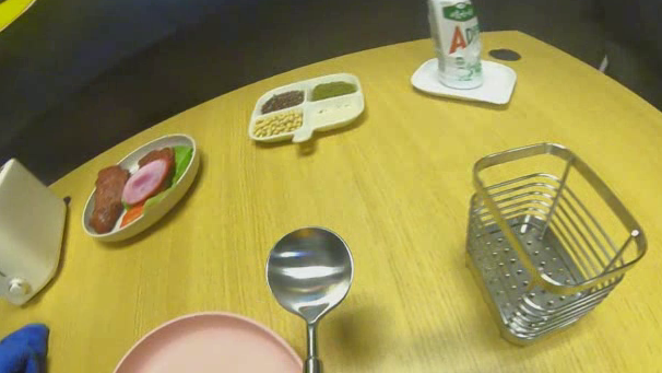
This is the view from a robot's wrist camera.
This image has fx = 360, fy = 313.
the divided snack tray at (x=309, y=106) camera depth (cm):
48.7
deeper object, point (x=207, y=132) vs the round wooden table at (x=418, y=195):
point (x=207, y=132)
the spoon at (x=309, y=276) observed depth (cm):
16.0
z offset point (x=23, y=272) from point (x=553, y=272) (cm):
11.1
